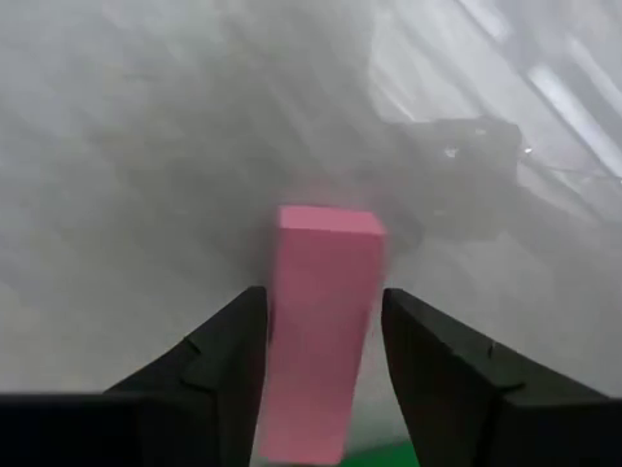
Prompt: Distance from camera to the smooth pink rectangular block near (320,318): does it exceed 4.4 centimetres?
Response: Yes.

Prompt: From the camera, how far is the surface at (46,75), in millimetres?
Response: Around 97 millimetres.

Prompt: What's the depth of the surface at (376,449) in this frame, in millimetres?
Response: Around 143 millimetres.

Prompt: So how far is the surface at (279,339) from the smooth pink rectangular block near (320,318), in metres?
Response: Around 0.011 metres.

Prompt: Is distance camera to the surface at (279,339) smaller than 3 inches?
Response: No.

